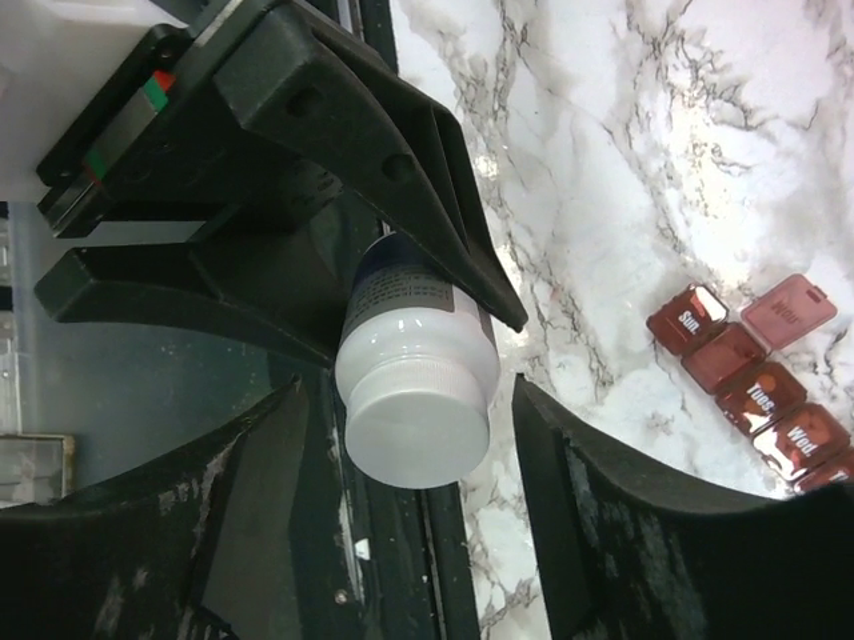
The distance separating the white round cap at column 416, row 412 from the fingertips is 1.8cm.
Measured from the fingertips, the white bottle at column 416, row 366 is 1.7cm away.
